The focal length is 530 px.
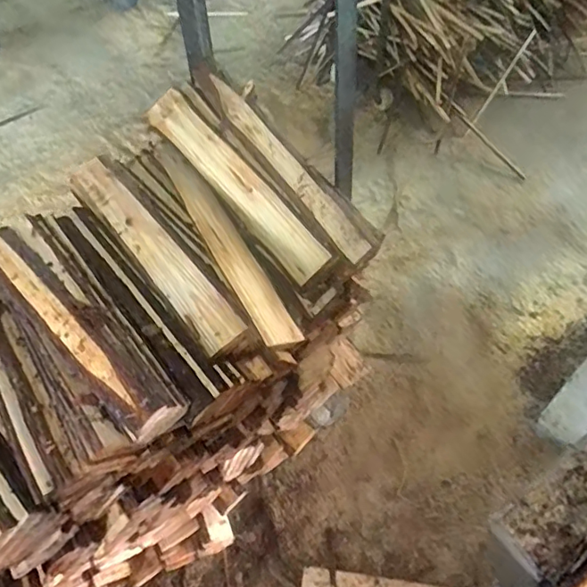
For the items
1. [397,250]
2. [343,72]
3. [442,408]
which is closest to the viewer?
[343,72]

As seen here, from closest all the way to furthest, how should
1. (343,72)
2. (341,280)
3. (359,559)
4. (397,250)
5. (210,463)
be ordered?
(343,72), (341,280), (210,463), (359,559), (397,250)

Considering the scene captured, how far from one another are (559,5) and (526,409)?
5.655ft

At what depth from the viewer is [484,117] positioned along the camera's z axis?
88.15 inches

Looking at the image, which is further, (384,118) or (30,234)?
(384,118)

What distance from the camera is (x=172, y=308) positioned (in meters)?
0.827

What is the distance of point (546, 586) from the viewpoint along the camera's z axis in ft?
1.687

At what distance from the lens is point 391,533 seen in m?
1.343

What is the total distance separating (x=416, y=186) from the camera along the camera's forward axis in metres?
2.126

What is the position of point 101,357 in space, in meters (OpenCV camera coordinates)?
(-0.267, 0.089, 0.738)

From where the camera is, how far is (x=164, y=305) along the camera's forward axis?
2.728 feet

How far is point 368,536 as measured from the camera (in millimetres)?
1340

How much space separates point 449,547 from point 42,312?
42.99 inches

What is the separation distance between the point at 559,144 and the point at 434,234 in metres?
0.691

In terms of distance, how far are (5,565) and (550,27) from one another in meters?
2.536

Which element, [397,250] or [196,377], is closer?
[196,377]

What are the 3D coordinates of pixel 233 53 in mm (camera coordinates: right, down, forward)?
(-300, -1199, 2648)

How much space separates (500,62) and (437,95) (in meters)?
0.340

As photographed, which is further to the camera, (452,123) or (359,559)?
(452,123)

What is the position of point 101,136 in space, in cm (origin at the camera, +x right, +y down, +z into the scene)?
(-84.7, -69.3, 233.8)

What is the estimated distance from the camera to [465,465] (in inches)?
55.79

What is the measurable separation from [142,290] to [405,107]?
1745mm

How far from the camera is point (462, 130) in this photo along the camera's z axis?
2.193 meters
